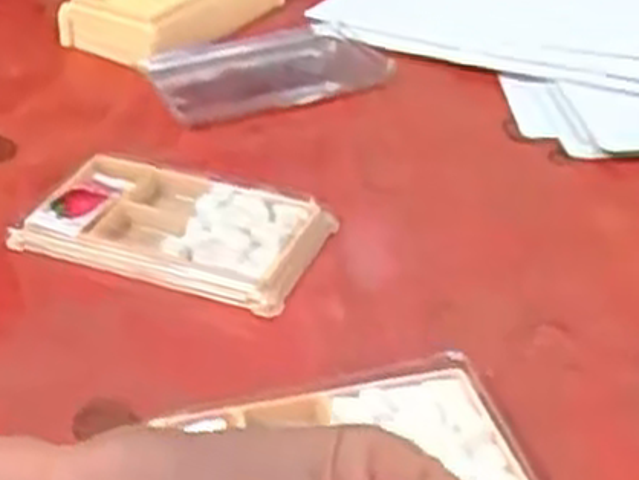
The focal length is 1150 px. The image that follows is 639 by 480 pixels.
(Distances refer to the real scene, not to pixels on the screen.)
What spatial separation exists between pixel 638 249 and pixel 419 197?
0.115 m

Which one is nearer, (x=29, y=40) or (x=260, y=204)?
(x=260, y=204)

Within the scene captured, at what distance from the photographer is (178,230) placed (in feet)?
1.802

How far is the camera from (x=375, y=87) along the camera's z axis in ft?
2.262

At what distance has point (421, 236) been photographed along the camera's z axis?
581 mm

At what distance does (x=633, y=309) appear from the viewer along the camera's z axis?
51.4 centimetres

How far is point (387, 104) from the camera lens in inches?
26.73

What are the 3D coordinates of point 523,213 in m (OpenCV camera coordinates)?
(0.101, -0.014, 0.575)

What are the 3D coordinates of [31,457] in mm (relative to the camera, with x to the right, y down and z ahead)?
(-64, 48, 257)

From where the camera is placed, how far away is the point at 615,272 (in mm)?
537

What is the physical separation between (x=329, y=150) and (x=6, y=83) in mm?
227

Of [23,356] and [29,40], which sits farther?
[29,40]

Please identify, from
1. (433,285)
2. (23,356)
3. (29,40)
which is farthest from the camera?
(29,40)

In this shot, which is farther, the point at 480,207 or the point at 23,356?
the point at 480,207

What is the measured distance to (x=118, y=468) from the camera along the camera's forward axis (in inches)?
9.78

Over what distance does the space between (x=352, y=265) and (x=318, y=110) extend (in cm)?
13.6

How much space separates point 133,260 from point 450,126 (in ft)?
0.713

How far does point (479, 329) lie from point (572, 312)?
0.041 meters

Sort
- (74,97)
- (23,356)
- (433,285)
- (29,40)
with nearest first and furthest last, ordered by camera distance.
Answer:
(23,356), (433,285), (74,97), (29,40)

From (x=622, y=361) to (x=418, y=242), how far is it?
0.124 meters

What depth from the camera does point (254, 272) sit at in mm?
520

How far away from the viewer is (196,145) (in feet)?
2.077

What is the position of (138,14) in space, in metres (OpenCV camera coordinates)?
(-0.114, -0.142, 0.711)
